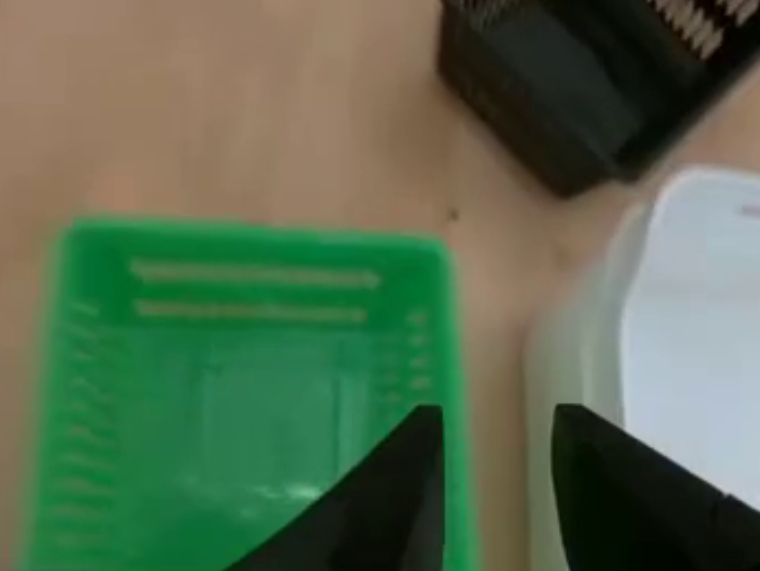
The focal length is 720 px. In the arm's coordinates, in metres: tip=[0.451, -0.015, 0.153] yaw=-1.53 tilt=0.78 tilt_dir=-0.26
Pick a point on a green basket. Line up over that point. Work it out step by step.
Green basket: pixel (252, 342)
Spot straight below the gripper: (336, 518)
Gap right in the picture ≈ -0.033 m
Gap up in the picture ≈ 0.057 m
Picture right, in the arm's axes = (cos(yaw), sin(yaw)) = (cos(-1.53), sin(-1.53)) = (0.041, -0.999)
Picture up, in the arm's axes = (-sin(yaw), cos(yaw)) = (0.999, 0.041)
Move = gap right · picture right + gap up · picture up = -0.033 · (0.041, -0.999) + 0.057 · (0.999, 0.041) = (0.056, 0.035) m
Target = tip + move = (0.451, -0.015) + (0.056, 0.035) = (0.507, 0.020) m
Distance to move = √(0.056² + 0.035²) = 0.066 m
Already lined up (within 0.02 m)? 0.066 ≥ 0.02, so no
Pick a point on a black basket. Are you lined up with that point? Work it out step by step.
Black basket: pixel (617, 9)
Spot straight below the gripper: (336, 518)
Gap right in the picture ≈ 0.127 m
Gap up in the picture ≈ 0.246 m
Picture right, in the arm's axes = (cos(yaw), sin(yaw)) = (cos(-1.53), sin(-1.53)) = (0.041, -0.999)
Picture up, in the arm's axes = (-sin(yaw), cos(yaw)) = (0.999, 0.041)
Move = gap right · picture right + gap up · picture up = 0.127 · (0.041, -0.999) + 0.246 · (0.999, 0.041) = (0.251, -0.117) m
Target = tip + move = (0.451, -0.015) + (0.251, -0.117) = (0.702, -0.132) m
Distance to move = √(0.251² + (-0.117)²) = 0.277 m
Lined up (within 0.02 m)? 0.277 ≥ 0.02, so no
